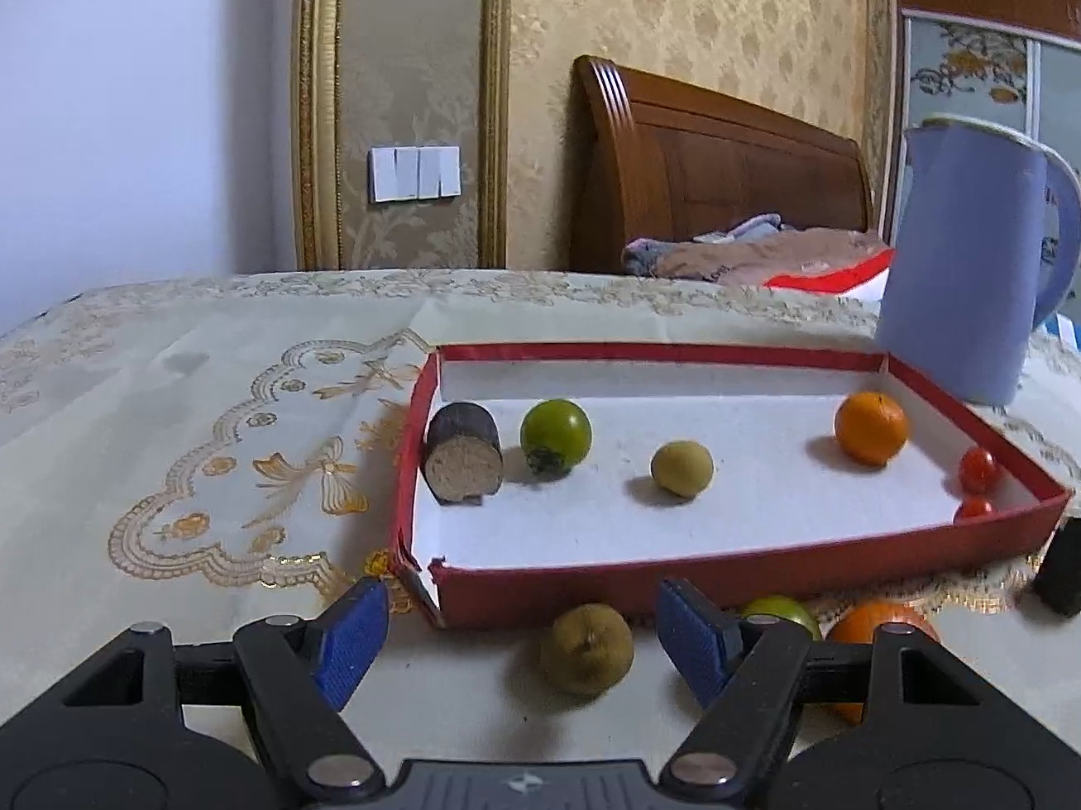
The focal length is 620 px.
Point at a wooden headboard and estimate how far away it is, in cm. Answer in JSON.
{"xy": [712, 163], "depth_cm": 142.7}
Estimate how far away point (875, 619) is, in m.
0.168
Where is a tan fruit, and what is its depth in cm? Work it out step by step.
Location: (683, 471)
Edges: (661, 446), (705, 490)
Apparent span = sqrt((705 - 661)^2 + (490 - 446)^2) = 62 px
Actual span ≈ 2.9 cm
Depth = focal length * actual span / apparent span = 620 * 2.9 / 62 = 29.0 cm
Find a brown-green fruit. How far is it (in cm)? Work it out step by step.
Location: (585, 649)
Edges: (545, 679), (628, 624)
Apparent span = sqrt((628 - 545)^2 + (679 - 624)^2) = 100 px
Actual span ≈ 3.0 cm
Depth = focal length * actual span / apparent span = 620 * 3.0 / 100 = 18.6 cm
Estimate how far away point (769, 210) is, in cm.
165.3
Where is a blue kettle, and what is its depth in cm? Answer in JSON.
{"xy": [968, 262], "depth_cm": 38.3}
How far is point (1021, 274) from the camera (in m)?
0.370
